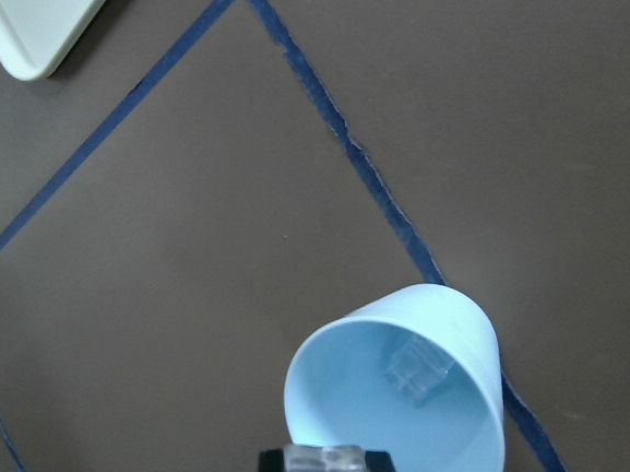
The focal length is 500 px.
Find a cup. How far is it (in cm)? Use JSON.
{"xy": [397, 378], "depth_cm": 23.2}
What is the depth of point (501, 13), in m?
0.212
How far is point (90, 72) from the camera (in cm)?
33.1
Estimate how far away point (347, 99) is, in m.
0.249
